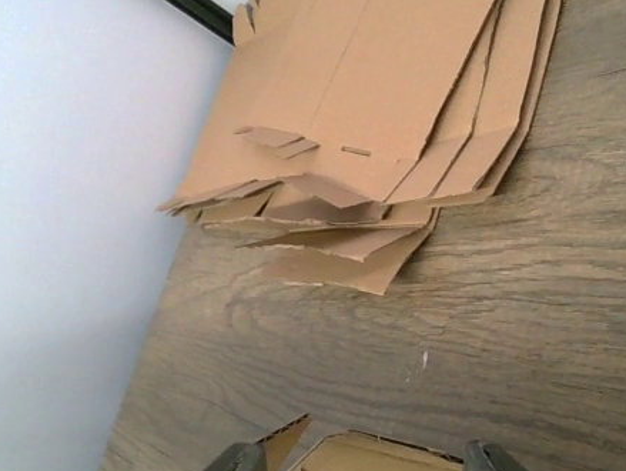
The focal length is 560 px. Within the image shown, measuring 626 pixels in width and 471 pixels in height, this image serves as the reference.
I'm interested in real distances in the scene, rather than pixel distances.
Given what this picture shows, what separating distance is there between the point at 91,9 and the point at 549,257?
0.736 meters

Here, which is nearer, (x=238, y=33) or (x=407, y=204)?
(x=407, y=204)

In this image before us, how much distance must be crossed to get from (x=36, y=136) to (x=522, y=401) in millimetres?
696

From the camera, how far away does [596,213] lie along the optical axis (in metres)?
0.285

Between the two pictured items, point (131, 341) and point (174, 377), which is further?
point (131, 341)

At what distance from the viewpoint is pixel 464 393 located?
30.7 centimetres

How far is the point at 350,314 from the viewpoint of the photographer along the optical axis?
420 mm

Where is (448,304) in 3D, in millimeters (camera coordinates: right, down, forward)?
(85, 44, 343)

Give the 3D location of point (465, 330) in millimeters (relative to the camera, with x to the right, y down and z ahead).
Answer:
(91, 57, 324)

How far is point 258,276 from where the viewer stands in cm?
56.1

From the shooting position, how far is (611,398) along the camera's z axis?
0.788 feet

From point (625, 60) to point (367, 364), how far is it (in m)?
0.247

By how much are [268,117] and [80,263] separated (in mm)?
332

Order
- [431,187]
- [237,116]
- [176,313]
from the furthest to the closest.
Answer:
[237,116] > [176,313] > [431,187]

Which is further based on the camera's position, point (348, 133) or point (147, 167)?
point (147, 167)

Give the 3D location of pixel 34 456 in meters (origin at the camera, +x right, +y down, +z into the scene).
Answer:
(-0.356, 0.283, 0.718)

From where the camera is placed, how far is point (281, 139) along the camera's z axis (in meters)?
0.590

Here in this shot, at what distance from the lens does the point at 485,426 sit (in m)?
0.287

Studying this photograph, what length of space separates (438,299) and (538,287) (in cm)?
7.2

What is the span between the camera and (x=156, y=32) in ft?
2.800

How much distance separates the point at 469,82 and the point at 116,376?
0.622 meters

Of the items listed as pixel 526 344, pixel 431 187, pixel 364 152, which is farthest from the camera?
pixel 364 152

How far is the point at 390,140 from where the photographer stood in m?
0.449
